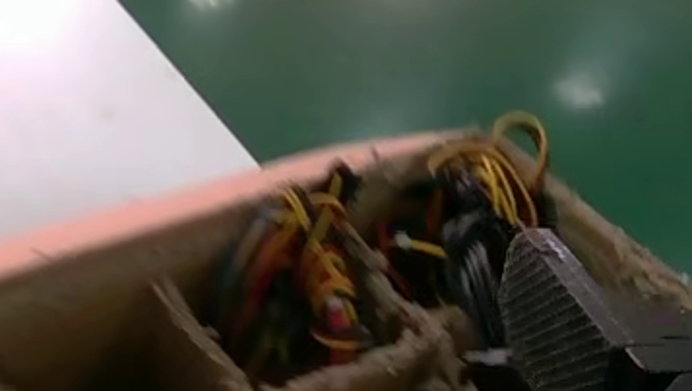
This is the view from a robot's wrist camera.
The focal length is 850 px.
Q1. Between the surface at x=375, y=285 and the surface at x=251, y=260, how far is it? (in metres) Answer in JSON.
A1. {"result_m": 0.06}

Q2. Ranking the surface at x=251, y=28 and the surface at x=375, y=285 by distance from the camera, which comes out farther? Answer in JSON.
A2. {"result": "surface at x=251, y=28"}

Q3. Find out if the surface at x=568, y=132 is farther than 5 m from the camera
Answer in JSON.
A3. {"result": false}

